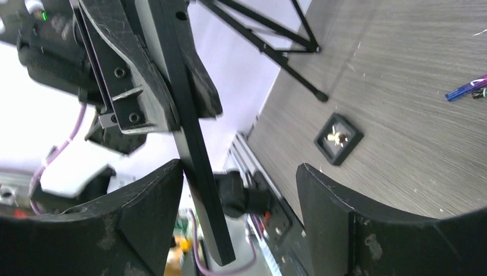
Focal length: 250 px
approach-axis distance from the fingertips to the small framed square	185 millimetres
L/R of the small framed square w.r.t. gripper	Right
